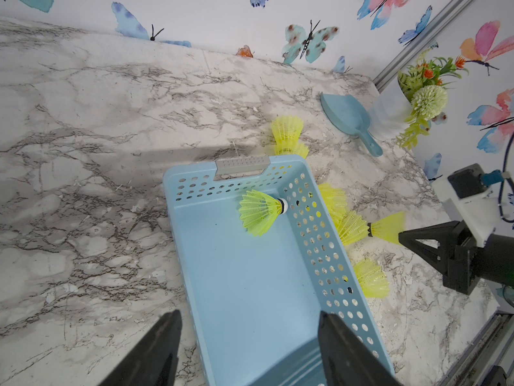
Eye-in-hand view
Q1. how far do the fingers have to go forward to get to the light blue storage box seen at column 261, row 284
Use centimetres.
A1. Roughly 16.7 cm

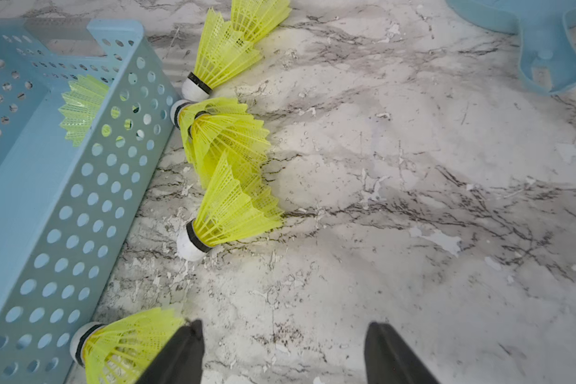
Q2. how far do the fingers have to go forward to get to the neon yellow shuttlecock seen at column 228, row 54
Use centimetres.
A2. Roughly 23.4 cm

